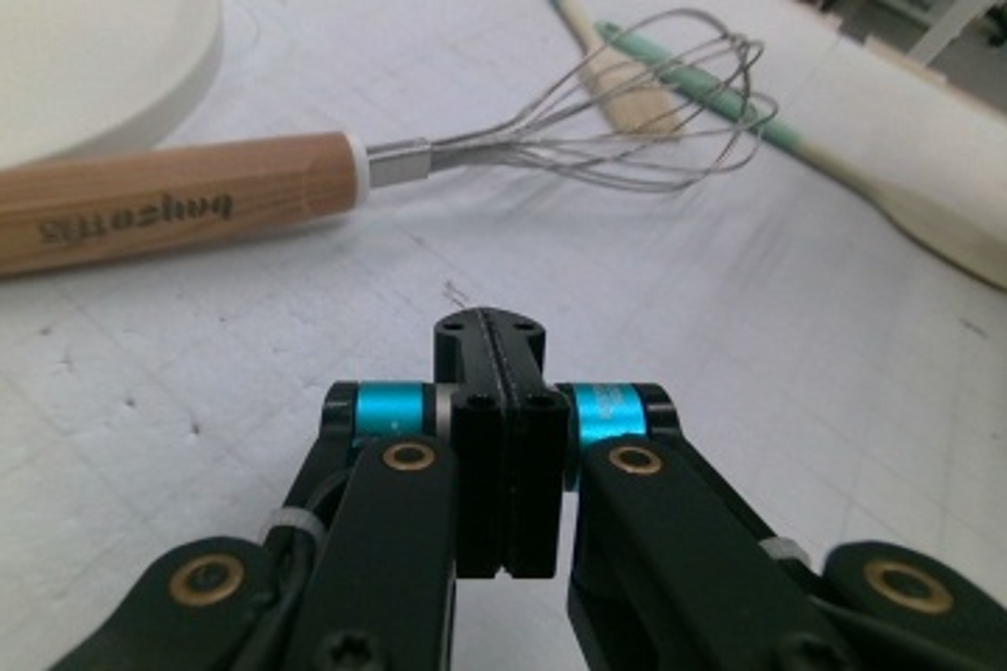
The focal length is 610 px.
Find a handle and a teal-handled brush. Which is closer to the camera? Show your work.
Handle: pixel (34, 216), depth ≈ 12.7 cm
Teal-handled brush: pixel (974, 244), depth ≈ 25.3 cm
Depths: 12.7 < 25.3
Closer: handle
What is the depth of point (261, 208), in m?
0.14
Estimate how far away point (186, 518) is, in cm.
11.4
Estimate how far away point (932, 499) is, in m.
0.17
